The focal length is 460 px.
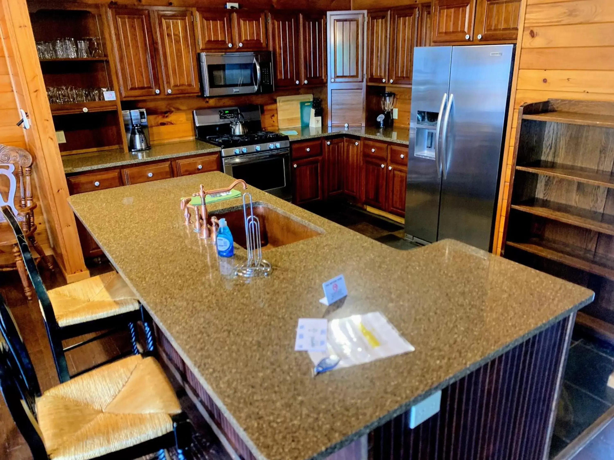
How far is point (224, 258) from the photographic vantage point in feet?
5.94

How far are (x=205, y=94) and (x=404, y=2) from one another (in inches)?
81.6

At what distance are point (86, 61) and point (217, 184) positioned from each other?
6.17ft

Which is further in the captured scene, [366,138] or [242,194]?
[366,138]

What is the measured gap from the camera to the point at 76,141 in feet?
13.0

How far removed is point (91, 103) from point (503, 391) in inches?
142

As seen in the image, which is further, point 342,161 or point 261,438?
point 342,161

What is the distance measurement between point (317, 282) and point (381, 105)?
3.86 m

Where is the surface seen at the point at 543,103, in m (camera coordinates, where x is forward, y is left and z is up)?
(2.63, -1.36, 0.73)

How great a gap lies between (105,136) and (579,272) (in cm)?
386

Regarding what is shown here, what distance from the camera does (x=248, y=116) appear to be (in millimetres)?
4840

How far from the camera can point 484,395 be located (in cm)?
138

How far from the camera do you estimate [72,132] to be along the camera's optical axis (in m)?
3.95

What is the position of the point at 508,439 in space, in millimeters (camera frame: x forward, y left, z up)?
(1547, -679, -706)

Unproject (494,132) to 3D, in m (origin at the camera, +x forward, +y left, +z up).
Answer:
(3.30, -1.35, 0.70)

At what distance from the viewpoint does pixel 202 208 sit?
6.63ft

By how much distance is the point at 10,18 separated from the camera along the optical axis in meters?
2.85

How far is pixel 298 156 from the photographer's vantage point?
463cm

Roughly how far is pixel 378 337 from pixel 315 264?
0.54 meters

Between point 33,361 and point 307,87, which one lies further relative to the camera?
point 307,87

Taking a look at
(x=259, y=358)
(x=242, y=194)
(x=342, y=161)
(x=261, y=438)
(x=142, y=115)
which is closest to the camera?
(x=261, y=438)

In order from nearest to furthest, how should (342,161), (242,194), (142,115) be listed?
(242,194)
(142,115)
(342,161)

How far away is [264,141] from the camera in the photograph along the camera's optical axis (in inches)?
172
